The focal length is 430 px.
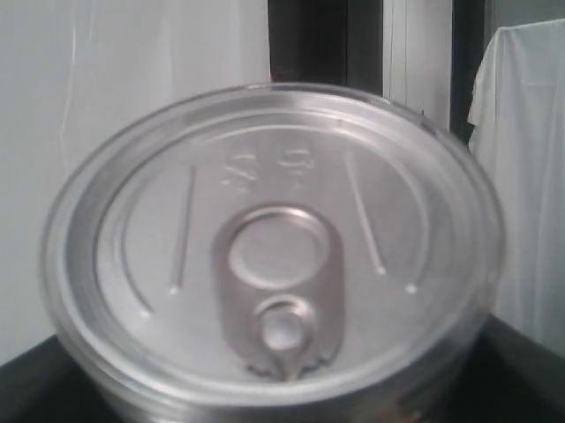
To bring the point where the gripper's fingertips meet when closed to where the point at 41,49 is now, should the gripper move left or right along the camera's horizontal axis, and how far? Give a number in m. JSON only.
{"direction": "left", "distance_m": 0.257}

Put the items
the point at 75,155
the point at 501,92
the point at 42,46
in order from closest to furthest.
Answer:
the point at 42,46, the point at 75,155, the point at 501,92

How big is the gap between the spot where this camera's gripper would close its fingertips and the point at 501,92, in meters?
2.234

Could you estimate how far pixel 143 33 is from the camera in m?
0.543

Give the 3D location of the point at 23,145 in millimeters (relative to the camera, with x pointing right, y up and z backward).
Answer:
(-288, 51, -489)

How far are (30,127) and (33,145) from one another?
0.069 ft

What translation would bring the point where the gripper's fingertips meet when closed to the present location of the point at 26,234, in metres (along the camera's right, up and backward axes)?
(-0.297, -0.018, -0.389)

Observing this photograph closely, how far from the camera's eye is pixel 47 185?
1.675 ft

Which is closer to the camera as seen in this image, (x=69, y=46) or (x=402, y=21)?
(x=69, y=46)

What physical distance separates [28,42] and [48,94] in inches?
2.16

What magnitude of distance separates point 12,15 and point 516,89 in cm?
205.4

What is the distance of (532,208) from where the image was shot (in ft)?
6.589

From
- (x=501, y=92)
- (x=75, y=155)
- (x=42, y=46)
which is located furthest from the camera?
(x=501, y=92)

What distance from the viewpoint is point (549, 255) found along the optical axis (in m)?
1.987

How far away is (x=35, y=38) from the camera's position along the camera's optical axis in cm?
45.9

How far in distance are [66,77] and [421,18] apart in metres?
1.988

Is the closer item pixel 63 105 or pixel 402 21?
pixel 63 105

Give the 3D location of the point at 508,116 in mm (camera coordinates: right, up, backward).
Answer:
(1049, 348, -2029)

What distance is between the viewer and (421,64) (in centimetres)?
220.2

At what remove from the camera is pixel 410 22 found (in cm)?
209.2

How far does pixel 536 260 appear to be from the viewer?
2037 mm

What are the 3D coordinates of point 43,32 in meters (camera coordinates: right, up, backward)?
(-0.251, 0.169, -0.463)

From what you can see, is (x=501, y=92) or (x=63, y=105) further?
(x=501, y=92)

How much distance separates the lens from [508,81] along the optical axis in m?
2.008

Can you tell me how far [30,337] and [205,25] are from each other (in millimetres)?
463

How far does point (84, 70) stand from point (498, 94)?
202.2cm
